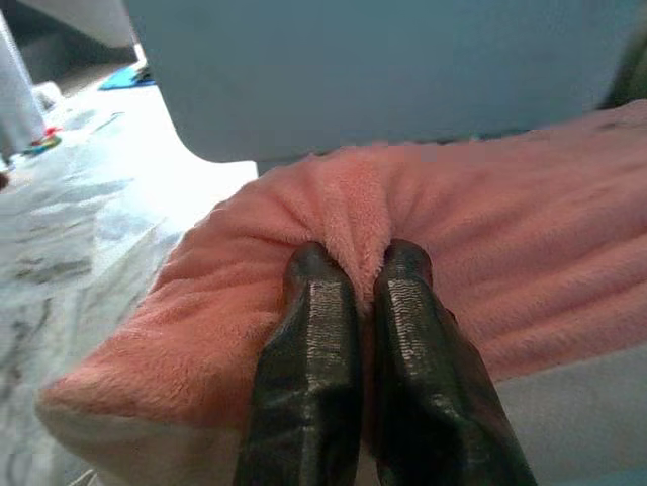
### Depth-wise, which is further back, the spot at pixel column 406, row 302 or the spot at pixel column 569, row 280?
The spot at pixel column 569, row 280.

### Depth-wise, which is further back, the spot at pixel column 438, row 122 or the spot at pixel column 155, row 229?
The spot at pixel column 155, row 229.

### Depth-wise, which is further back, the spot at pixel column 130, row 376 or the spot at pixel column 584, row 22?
The spot at pixel column 584, row 22.

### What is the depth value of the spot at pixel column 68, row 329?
About 804 millimetres.

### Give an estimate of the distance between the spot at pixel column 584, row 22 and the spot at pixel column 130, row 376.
About 341 millimetres.

